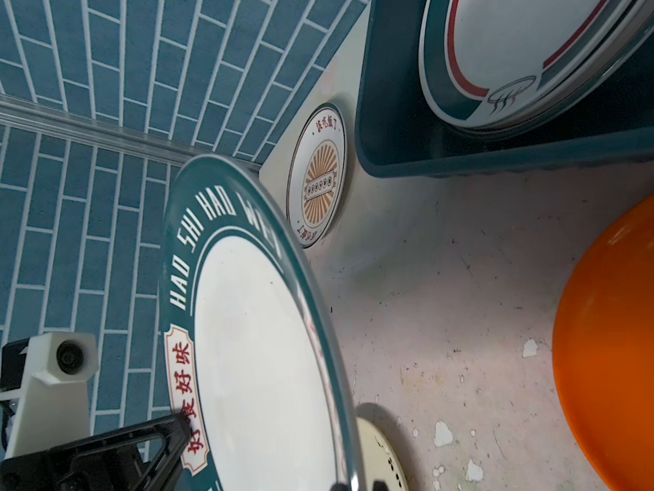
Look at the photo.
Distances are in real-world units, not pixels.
How much distance lies between the point at (21, 315) and the point at (119, 448), point to point?
The distance of the point at (21, 315) from the point at (119, 448) is about 548mm.
How much distance lies between the point at (43, 482) and the point at (101, 316), point to point?
The distance of the point at (43, 482) from the point at (101, 316) is about 541mm.
How much distance lies between the point at (282, 399) and the point at (385, 77), point to point?
The distance of the point at (282, 399) from the point at (385, 77) is about 258mm.
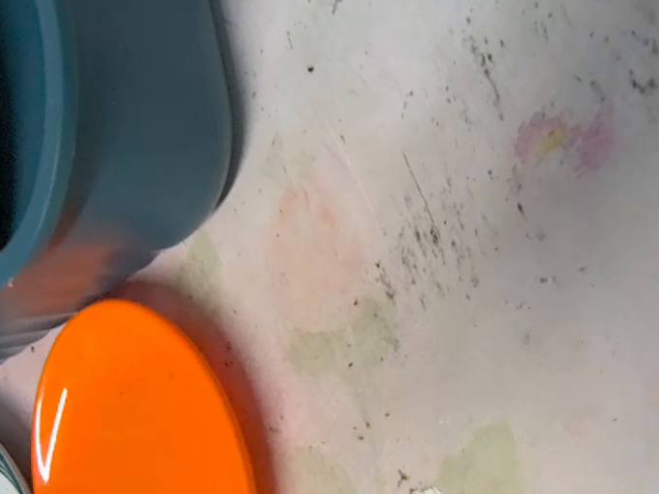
How much distance lies between the point at (553, 61) and the point at (133, 193), point to point?
The distance of the point at (553, 61) from the point at (133, 193) is about 129mm.
How much distance lies between the point at (595, 389) and the point at (622, 361), point to point?
The distance of the point at (595, 389) from the point at (622, 361) is about 10mm.
How much distance lies between the point at (164, 11) and the point at (568, 307), point to point?
The distance of the point at (164, 11) from the point at (568, 307) is about 152mm.
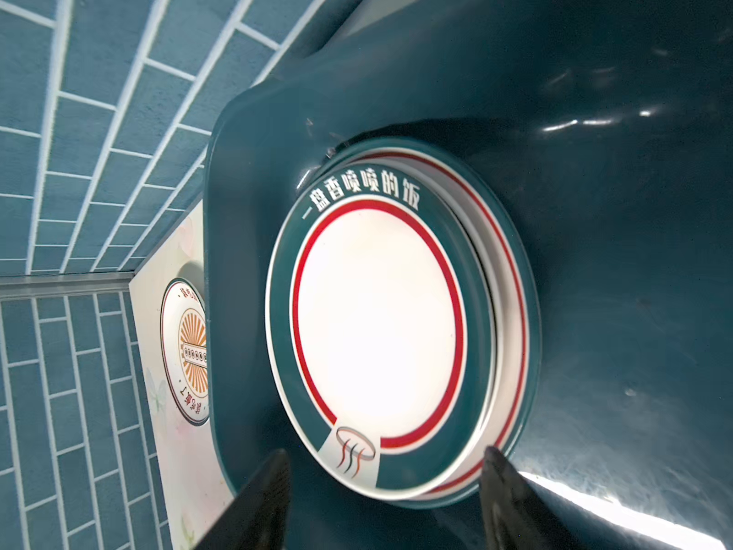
How much distance lies between the point at (245, 305) and the point at (176, 21), point to point?
The distance of the point at (245, 305) from the point at (176, 21) is about 190mm.
How much distance lies between the point at (491, 370) and the point at (381, 401), point to point?
The distance of the point at (491, 370) from the point at (381, 401) is about 80mm.
How much distance lies between the point at (706, 292) and the point at (239, 108), point to point?
The distance of the point at (706, 292) from the point at (239, 108) is about 232mm.
